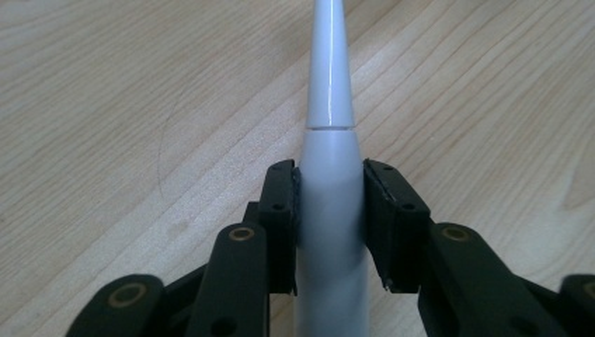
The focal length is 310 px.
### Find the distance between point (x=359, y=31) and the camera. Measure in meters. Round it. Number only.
0.14

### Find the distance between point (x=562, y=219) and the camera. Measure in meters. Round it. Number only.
0.14

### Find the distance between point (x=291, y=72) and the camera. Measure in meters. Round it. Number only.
0.13

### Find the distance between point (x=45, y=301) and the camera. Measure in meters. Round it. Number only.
0.12

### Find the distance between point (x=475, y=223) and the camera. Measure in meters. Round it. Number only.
0.13

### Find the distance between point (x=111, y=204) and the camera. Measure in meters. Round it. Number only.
0.13

